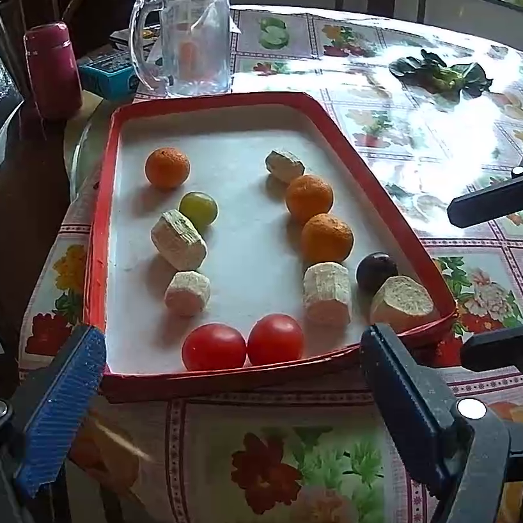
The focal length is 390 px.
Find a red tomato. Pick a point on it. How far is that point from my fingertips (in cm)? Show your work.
Where the fingertips would meet: at (230, 325), depth ≈ 13.1 cm
Red tomato: at (277, 338), depth ≈ 19.3 cm
Forward = object depth - fingertip depth = 19.3 - 13.1 = 6.2 cm
Right of the fingertips ≈ 2.4 cm
Down from the fingertips ≈ 2.4 cm
Total distance = sqrt(forward^2 + right^2 + down^2) = sqrt(6.2^2 + 2.4^2 + 2.4^2) = 7.1 cm
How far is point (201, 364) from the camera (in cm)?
18.6
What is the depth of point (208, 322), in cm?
23.0
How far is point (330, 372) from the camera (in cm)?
19.8
